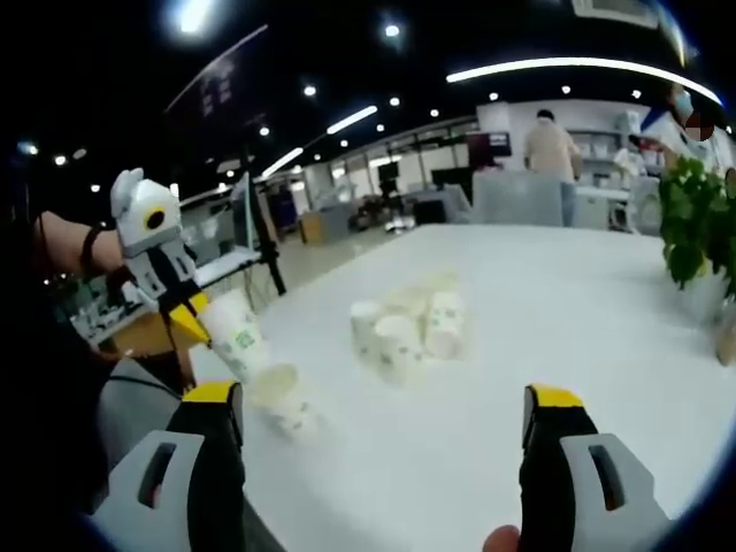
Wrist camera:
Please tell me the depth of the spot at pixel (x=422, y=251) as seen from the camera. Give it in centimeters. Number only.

86.6

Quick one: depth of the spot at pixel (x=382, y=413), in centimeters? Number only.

26.9

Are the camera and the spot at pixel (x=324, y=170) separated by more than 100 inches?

yes

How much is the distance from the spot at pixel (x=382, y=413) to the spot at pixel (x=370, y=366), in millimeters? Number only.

96

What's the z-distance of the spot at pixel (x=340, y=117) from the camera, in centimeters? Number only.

412.8

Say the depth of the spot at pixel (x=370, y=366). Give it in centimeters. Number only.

35.7

